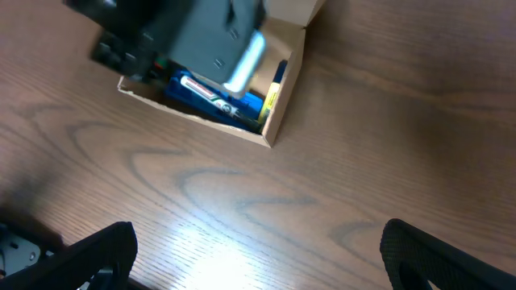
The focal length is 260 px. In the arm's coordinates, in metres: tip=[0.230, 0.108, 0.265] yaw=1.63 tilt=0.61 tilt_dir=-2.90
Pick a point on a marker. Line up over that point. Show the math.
Marker: pixel (189, 83)
Going straight down, the gripper lands at: (282, 202)
Gap right in the image ≈ -0.126 m
Gap up in the image ≈ 0.166 m
Image right, in the arm's axes = (cos(yaw), sin(yaw)) = (cos(1.63), sin(1.63)) = (-0.059, 0.998)
Image up, in the arm's axes = (-sin(yaw), cos(yaw)) = (-0.998, -0.059)
Move = gap right * image right + gap up * image up = -0.126 * (-0.059, 0.998) + 0.166 * (-0.998, -0.059) = (-0.158, -0.136) m
Target = tip + move = (0.230, 0.108) + (-0.158, -0.136) = (0.072, -0.028) m
Length of the move = sqrt((-0.158)^2 + (-0.136)^2) = 0.208 m
Already lined up (within 0.02 m)? 0.208 >= 0.02, so no
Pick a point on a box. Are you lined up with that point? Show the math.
Box: pixel (287, 35)
Going straight down, the gripper lands at: (282, 202)
Gap right in the image ≈ 0.012 m
Gap up in the image ≈ 0.209 m
Image right, in the arm's axes = (cos(yaw), sin(yaw)) = (cos(1.63), sin(1.63)) = (-0.059, 0.998)
Image up, in the arm's axes = (-sin(yaw), cos(yaw)) = (-0.998, -0.059)
Move = gap right * image right + gap up * image up = 0.012 * (-0.059, 0.998) + 0.209 * (-0.998, -0.059) = (-0.209, 0.000) m
Target = tip + move = (0.230, 0.108) + (-0.209, 0.000) = (0.021, 0.108) m
Length of the move = sqrt((-0.209)^2 + 0.000^2) = 0.209 m
Lined up (within 0.02 m)? 0.209 >= 0.02, so no
